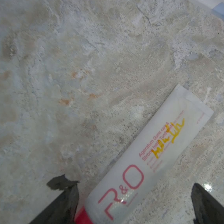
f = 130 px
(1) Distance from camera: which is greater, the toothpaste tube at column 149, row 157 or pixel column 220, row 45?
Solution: pixel column 220, row 45
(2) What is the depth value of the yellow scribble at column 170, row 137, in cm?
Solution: 13.0 centimeters
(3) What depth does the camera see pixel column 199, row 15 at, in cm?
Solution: 16.8 centimeters
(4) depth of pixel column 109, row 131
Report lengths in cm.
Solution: 13.1 centimeters
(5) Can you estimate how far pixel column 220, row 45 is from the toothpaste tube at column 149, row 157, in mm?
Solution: 176 millimeters
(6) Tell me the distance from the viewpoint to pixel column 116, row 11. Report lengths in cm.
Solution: 16.1 centimeters
